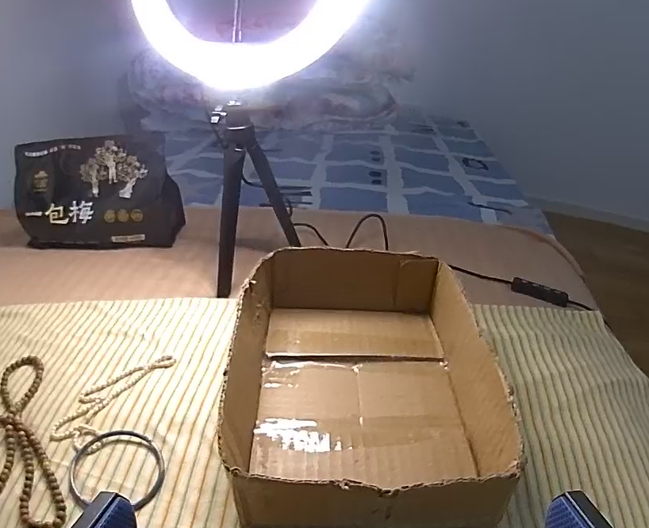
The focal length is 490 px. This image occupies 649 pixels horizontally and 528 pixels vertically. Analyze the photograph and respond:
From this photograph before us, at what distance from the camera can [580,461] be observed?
12.23 inches

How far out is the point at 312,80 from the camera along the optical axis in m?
1.208

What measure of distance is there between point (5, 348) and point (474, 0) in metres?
1.682

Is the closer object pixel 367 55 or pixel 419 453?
pixel 419 453

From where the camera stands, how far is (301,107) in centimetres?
124.5

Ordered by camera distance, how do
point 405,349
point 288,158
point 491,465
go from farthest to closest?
point 288,158 → point 405,349 → point 491,465

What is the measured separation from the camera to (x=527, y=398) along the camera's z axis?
36.9cm

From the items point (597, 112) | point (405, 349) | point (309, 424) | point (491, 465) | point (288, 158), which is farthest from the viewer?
point (597, 112)

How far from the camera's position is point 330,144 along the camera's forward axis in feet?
3.787

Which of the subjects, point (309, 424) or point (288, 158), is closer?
point (309, 424)

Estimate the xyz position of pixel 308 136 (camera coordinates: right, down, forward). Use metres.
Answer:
(-0.042, -0.326, 1.215)

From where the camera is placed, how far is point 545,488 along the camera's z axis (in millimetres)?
290

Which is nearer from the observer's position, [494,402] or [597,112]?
[494,402]

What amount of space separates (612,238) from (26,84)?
6.158 ft

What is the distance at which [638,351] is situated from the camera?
1003 millimetres

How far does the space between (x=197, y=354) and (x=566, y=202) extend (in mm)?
1761

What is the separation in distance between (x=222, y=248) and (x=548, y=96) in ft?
5.075

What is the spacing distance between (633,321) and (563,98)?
90.3 centimetres

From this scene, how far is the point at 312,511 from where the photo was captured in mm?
237

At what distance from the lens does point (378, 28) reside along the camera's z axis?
3.761 feet

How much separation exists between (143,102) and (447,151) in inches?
32.00

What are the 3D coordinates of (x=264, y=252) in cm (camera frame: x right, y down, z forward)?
(-7.4, -1.5, 60.3)

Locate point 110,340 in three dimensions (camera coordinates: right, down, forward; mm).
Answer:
(-204, 66, 430)
